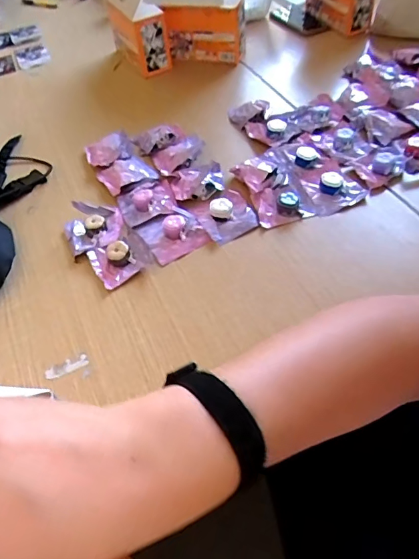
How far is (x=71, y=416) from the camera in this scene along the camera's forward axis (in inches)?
8.73

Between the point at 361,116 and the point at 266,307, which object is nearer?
the point at 266,307

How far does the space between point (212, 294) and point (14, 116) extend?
619 millimetres

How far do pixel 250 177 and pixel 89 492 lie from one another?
0.572 metres

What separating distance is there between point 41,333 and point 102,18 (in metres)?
1.026

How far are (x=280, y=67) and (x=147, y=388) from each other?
788mm

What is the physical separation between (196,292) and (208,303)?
0.024m

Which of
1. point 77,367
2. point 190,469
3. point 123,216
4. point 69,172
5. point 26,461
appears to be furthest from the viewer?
point 69,172

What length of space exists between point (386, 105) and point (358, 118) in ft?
0.199

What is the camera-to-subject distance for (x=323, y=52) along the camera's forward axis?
996 millimetres

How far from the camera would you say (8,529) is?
0.183 meters

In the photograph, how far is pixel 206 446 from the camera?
23.6 cm

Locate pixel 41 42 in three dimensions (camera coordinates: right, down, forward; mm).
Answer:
(-433, -612, 1130)

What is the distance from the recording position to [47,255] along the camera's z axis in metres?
0.665

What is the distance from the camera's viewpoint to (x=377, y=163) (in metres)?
0.697

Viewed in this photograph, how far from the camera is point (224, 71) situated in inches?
38.69

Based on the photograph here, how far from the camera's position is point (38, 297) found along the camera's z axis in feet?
2.043

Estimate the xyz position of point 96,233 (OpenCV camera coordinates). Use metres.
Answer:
(-0.170, -0.070, 0.670)

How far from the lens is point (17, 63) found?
1087mm

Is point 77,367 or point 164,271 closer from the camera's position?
point 77,367

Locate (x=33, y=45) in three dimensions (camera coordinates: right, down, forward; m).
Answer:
(-0.457, -0.610, 1.139)

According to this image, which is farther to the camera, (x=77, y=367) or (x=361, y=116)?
(x=361, y=116)

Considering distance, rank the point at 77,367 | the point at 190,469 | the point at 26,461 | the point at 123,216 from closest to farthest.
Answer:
the point at 26,461 → the point at 190,469 → the point at 77,367 → the point at 123,216
